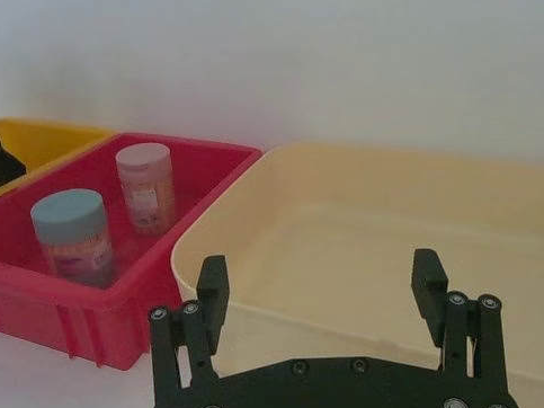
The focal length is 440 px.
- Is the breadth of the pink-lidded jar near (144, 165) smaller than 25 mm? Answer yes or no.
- no
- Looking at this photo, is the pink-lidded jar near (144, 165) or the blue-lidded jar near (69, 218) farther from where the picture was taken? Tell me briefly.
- That's the pink-lidded jar.
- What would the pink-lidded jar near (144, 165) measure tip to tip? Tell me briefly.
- It's 88 mm long.
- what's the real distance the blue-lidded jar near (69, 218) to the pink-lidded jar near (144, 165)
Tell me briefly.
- Estimated: 97 mm.
